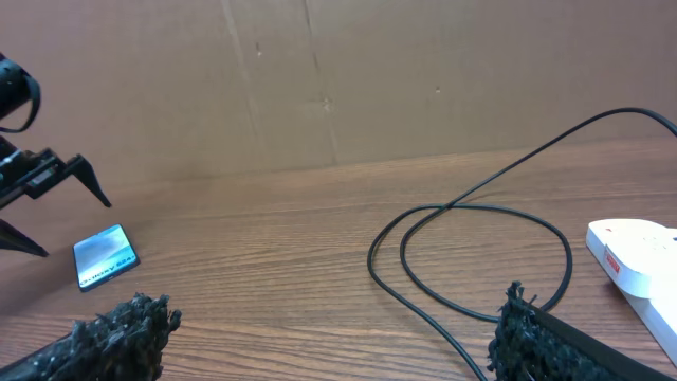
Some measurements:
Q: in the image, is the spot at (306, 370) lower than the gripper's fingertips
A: Yep.
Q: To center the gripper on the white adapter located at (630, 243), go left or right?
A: right
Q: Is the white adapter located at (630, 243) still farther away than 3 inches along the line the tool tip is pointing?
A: Yep.
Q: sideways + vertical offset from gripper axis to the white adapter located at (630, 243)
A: Right by 9.2 inches; down by 3.1 inches.
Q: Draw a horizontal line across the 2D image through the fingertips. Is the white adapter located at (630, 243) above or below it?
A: Above.
